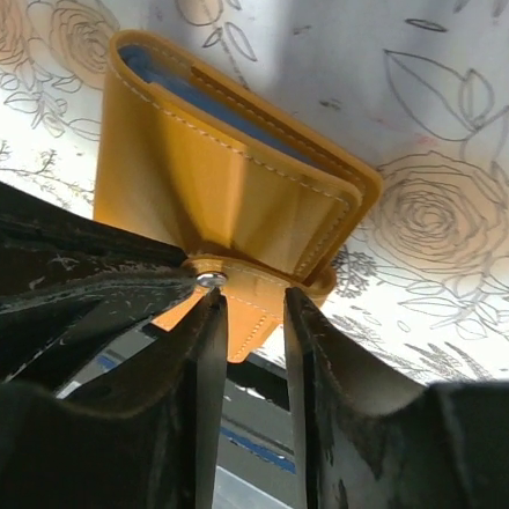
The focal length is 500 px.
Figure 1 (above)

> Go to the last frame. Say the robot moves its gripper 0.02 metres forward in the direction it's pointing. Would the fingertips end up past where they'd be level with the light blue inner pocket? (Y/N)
N
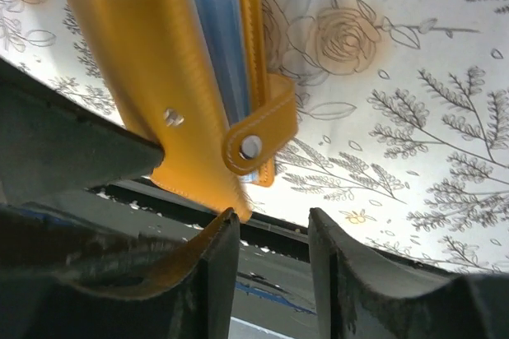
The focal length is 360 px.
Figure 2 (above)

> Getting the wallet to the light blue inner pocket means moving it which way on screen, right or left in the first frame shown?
left
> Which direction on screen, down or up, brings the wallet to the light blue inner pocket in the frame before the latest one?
up
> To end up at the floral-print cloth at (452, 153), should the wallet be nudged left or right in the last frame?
right
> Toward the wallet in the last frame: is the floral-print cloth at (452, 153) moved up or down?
up
